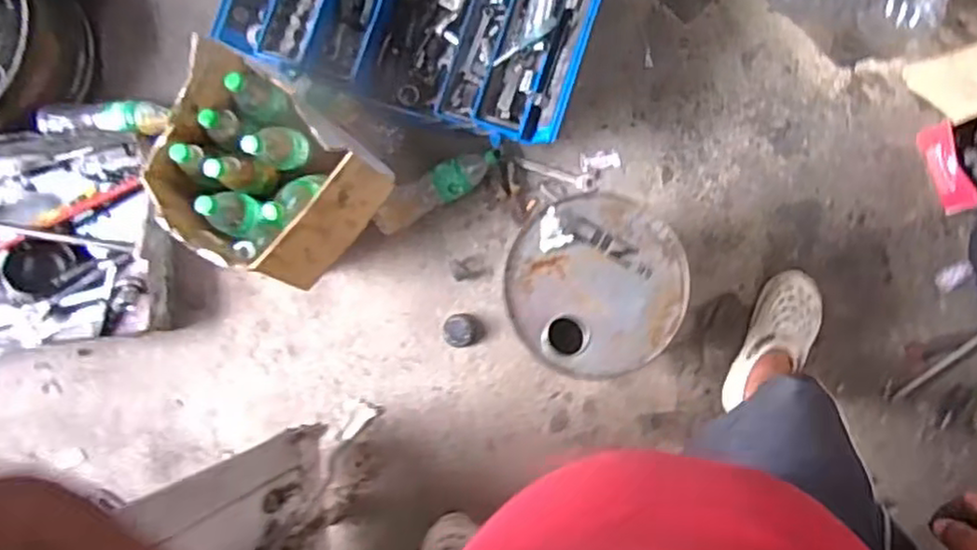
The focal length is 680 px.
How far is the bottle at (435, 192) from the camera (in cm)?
138.1
